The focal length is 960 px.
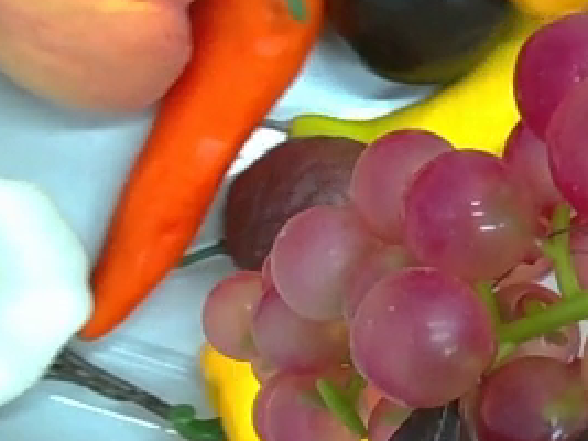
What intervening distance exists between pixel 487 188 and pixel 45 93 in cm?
19.1

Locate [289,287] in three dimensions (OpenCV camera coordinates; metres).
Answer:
(0.000, 0.010, 0.151)

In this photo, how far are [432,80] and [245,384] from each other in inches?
4.67

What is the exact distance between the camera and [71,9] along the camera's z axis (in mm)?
278

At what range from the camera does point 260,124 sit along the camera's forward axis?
0.327 metres

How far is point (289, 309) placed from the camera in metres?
0.153

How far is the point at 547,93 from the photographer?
12.5cm

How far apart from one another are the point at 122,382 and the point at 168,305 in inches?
1.18

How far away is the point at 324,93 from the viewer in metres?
0.340

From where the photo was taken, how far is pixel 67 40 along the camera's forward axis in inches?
11.05

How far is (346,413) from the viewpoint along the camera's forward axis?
15.1cm

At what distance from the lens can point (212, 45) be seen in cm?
31.1

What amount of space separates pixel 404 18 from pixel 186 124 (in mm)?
76

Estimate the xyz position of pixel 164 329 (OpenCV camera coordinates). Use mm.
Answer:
(-42, 38, 342)

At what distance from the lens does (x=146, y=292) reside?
1.079 ft

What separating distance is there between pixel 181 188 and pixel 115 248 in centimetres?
3.0

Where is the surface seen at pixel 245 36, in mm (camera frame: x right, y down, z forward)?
(-13, -56, 310)
